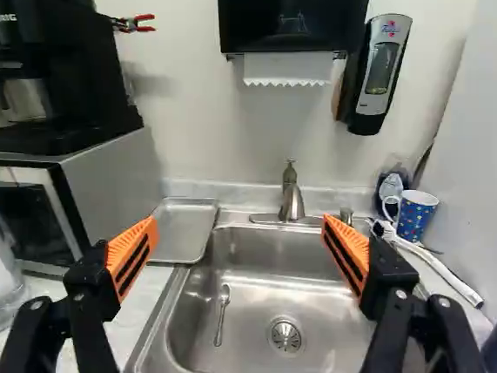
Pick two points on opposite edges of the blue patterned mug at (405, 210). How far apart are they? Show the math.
True size ≈ 13.5 cm
Edge pixels: (396, 230), (416, 190)
Size in pixels = √((416 − 396)² + (230 − 190)²) = 45 px
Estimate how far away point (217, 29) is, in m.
0.60
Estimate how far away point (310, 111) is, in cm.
67.0
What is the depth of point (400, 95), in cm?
61.2
